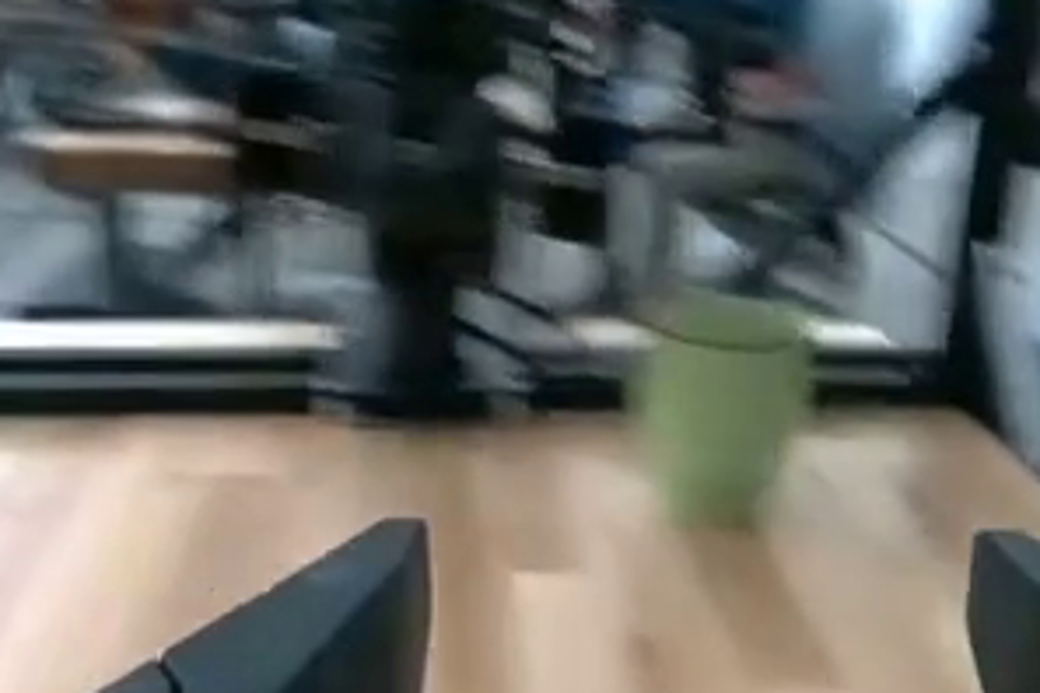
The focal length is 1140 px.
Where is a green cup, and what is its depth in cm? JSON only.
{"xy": [726, 362], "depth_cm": 56.5}
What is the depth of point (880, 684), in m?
0.477
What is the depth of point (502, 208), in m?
0.550
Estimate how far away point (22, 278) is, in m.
3.180
